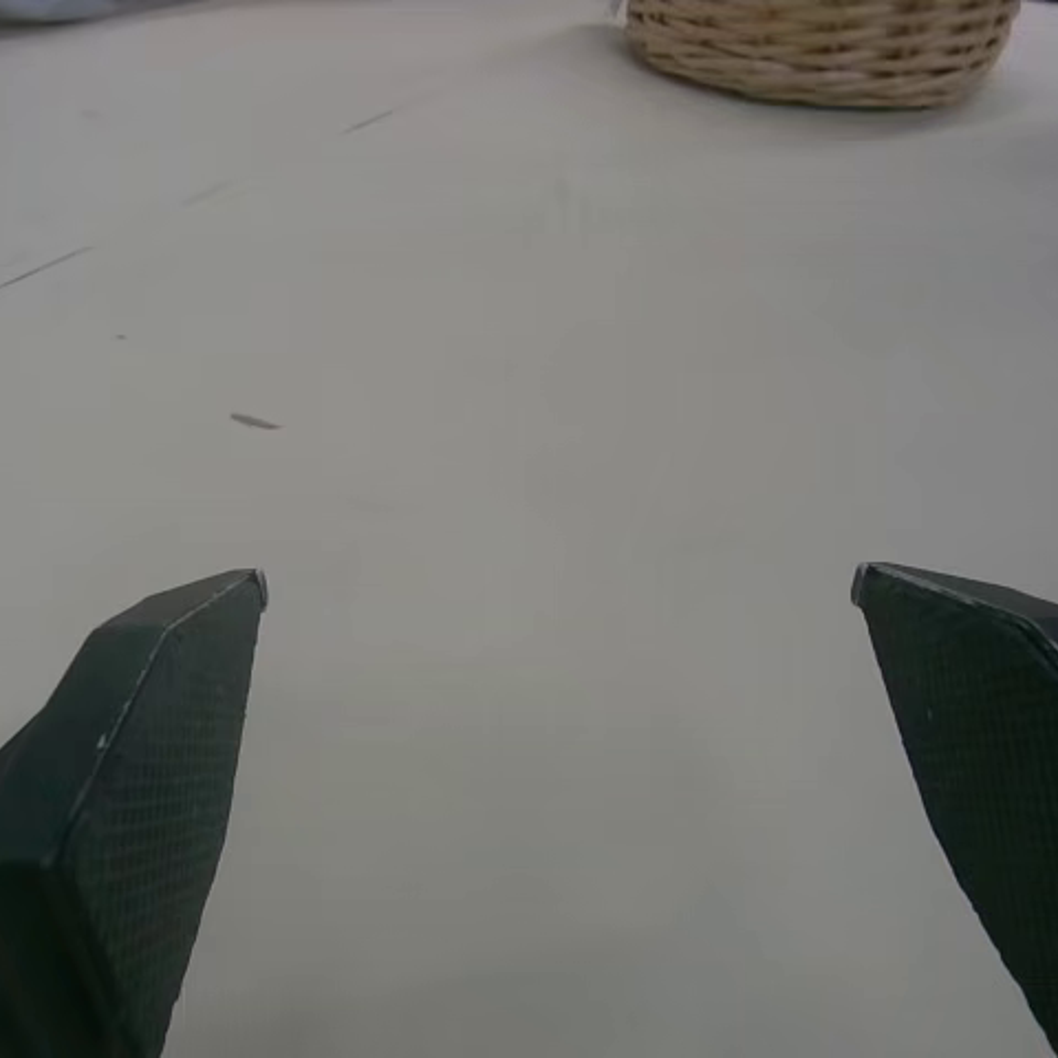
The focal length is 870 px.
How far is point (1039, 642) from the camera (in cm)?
7.1
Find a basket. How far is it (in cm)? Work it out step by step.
Location: (823, 47)
Edges: (633, 55), (999, 55)
Span in pixels = 999 - 633 = 366 px
Physical span ≈ 17.1 cm
Distance from the camera = focal length * physical span / span in pixels = 870 * 17.1 / 366 = 40.6 cm
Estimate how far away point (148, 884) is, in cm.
6.7
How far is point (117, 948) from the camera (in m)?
0.062
